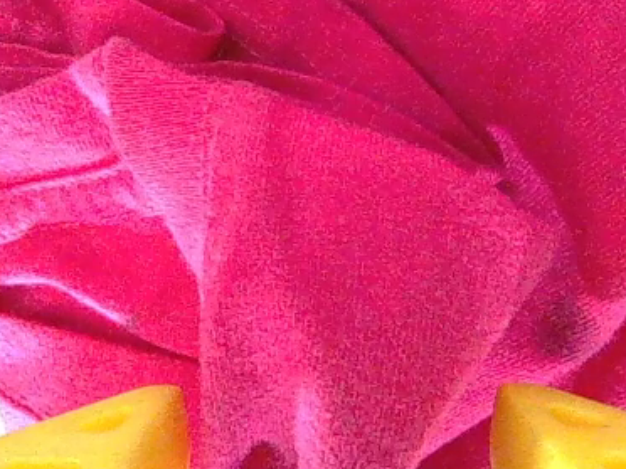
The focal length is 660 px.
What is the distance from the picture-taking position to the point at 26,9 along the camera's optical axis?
0.13 meters

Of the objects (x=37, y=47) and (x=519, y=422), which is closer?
(x=519, y=422)

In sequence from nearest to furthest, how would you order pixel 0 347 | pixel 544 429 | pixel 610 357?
pixel 544 429
pixel 610 357
pixel 0 347

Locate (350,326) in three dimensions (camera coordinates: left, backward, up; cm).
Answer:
(-0.5, -9.0, -1.2)

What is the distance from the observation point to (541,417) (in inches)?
3.10

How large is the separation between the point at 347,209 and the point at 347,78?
2.8 cm

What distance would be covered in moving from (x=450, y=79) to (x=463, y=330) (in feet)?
0.14

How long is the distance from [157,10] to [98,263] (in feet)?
0.15

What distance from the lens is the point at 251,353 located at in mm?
93

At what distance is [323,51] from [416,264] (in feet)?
0.14

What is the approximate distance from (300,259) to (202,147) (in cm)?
2.2

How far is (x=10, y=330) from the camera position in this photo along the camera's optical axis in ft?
0.42

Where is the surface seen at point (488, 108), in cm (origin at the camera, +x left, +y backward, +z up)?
(-2.9, -10.6, 2.1)

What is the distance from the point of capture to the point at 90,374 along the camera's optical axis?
12.5cm

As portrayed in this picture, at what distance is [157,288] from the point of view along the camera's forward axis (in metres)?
0.12

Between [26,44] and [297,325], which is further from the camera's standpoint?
[26,44]

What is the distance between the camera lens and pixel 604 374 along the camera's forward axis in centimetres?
10.7

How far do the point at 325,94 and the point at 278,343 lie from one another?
0.04 m

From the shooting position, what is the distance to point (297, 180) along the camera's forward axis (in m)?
0.09

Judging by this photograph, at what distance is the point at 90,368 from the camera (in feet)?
0.41

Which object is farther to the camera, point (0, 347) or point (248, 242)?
point (0, 347)

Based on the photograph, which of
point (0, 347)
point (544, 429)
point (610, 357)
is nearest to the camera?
point (544, 429)

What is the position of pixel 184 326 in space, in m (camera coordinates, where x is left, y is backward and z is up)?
(0.022, -0.115, -0.015)
